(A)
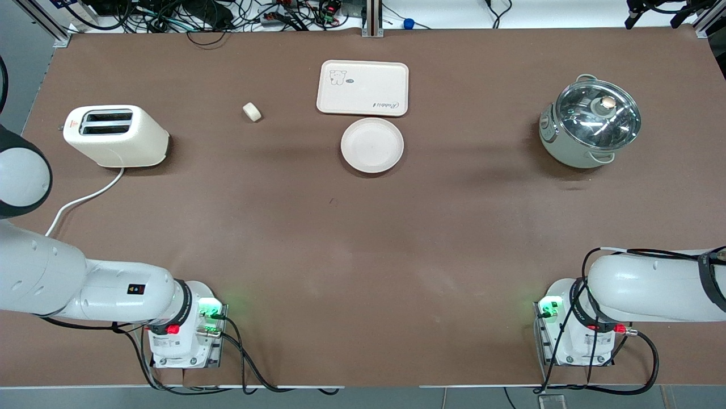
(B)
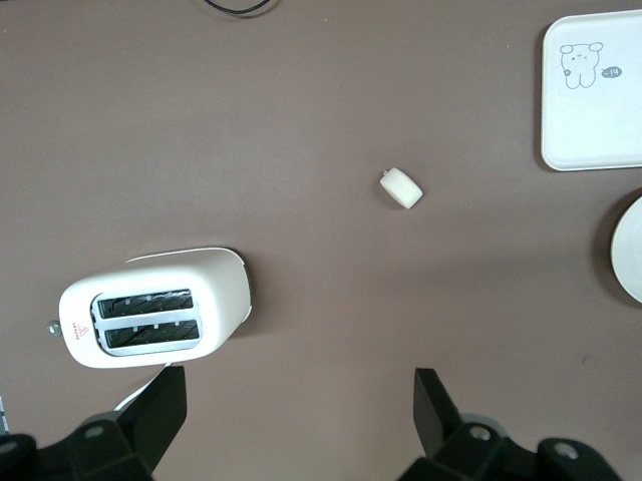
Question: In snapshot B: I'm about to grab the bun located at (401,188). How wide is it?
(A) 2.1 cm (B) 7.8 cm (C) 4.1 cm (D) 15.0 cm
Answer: C

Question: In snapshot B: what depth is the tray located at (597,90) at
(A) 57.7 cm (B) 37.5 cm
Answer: A

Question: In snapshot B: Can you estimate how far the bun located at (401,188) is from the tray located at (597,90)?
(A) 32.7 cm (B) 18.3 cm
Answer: A

